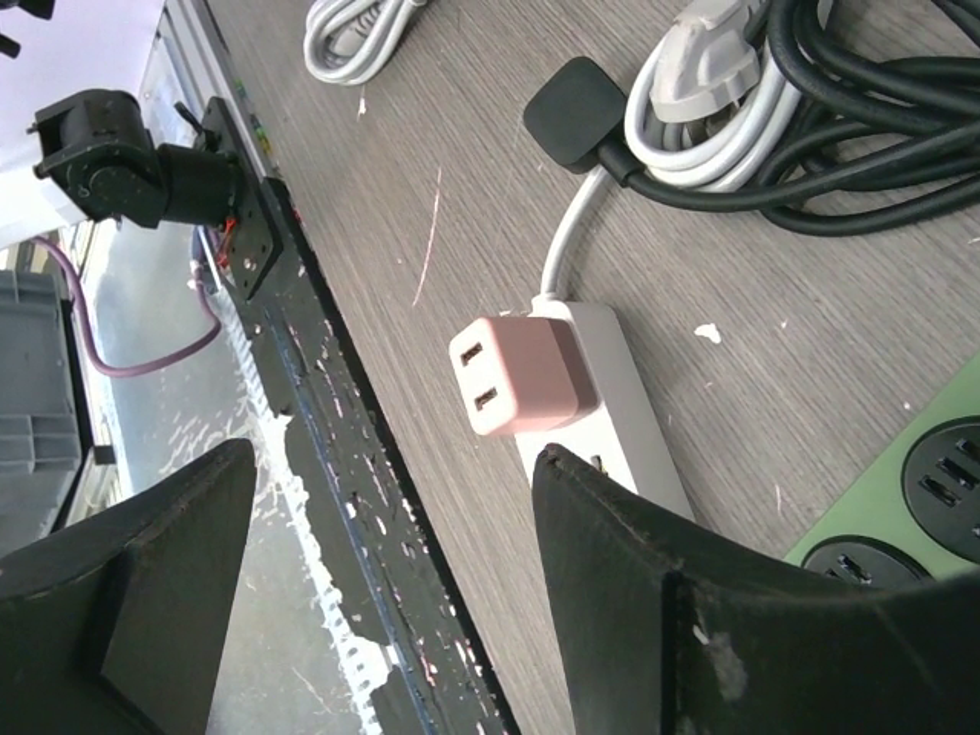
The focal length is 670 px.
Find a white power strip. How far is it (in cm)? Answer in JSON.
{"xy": [611, 437], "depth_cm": 25.0}
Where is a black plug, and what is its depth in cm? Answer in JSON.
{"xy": [574, 111], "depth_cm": 25.6}
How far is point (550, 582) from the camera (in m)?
0.132
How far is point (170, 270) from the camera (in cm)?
71.0
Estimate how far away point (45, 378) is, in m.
1.110
